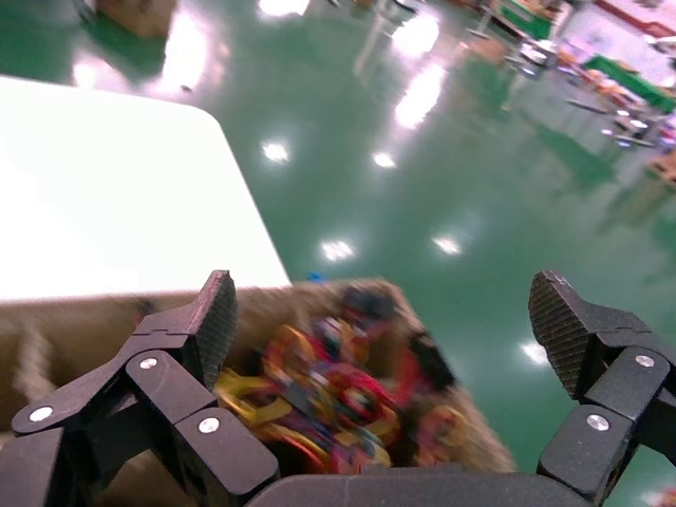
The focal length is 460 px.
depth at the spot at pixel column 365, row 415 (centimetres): 30.0
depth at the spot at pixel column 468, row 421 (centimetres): 34.6
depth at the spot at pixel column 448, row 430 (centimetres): 33.7
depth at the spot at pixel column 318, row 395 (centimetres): 28.4
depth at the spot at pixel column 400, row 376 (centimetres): 36.0
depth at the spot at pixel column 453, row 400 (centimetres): 35.2
